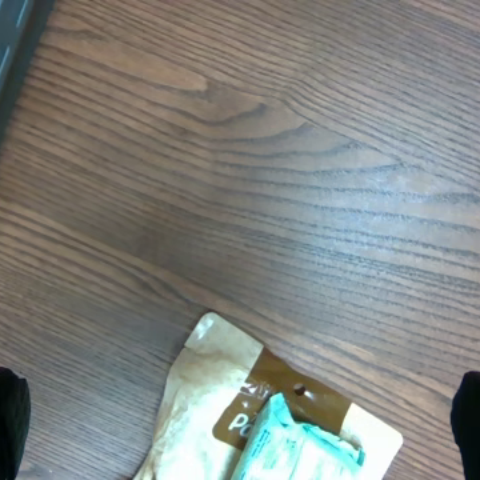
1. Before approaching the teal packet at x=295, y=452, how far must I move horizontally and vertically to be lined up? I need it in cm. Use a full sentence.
Aligning the claw with the teal packet at x=295, y=452 in the end effector's frame takes 3.7 centimetres right and 14.6 centimetres down.
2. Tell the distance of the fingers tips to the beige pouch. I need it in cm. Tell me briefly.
Distance from the fingertips to the beige pouch: 17.5 centimetres.
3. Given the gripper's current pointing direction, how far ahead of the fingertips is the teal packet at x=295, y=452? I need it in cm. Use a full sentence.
The remaining forward travel before the fingers are even with the teal packet at x=295, y=452 is 9.9 centimetres.
